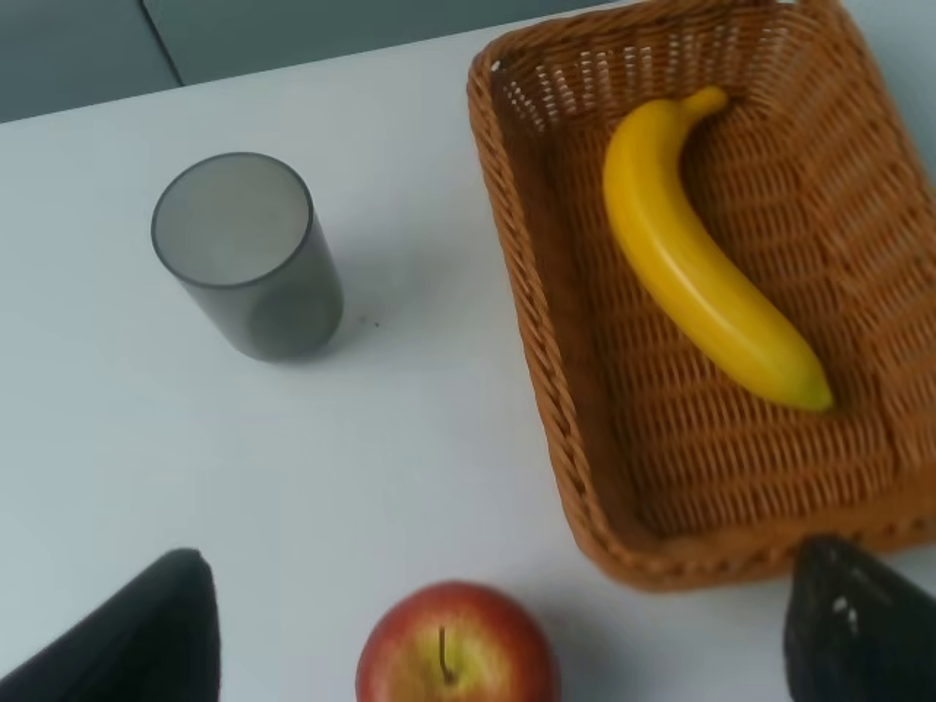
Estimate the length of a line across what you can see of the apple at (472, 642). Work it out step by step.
Physical size ~ 7.1 cm
Endpoints: (367, 642), (546, 642)
Apparent size = 546 - 367 = 179 px
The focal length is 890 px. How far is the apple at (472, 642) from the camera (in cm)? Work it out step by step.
Distance = focal length * physical size / apparent size = 890 * 7.1 / 179 = 35.3 cm
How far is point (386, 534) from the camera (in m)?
0.437
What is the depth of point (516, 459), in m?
0.449
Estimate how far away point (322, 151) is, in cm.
53.6
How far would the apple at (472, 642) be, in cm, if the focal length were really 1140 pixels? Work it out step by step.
Distance = focal length * physical size / apparent size = 1140 * 7.1 / 179 = 45.2 cm
